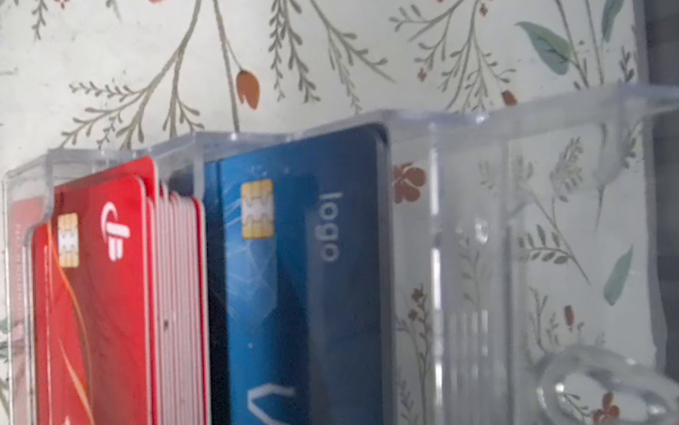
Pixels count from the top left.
Relative to the camera, pixel (258, 80) sits at a depth of 6.9 inches.
A straight line from pixel (142, 295) to pixel (152, 130) would be 2.9 inches long.
The depth of pixel (605, 233) exceeds that of pixel (142, 295) by 7.7 inches.
The photo places pixel (236, 111) at a depth of 6.7 inches.
